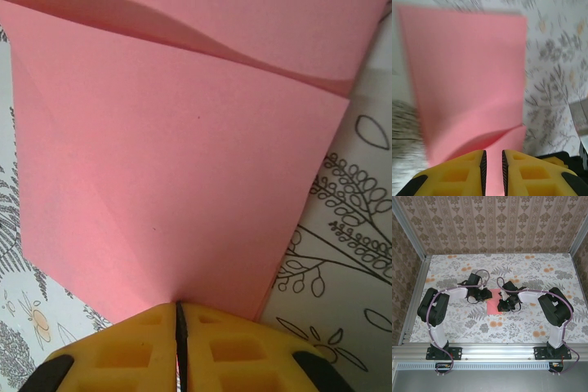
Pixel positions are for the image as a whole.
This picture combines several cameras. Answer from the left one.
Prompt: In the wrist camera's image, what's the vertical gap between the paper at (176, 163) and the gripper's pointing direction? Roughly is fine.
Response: Shift 47 millimetres up to line up.

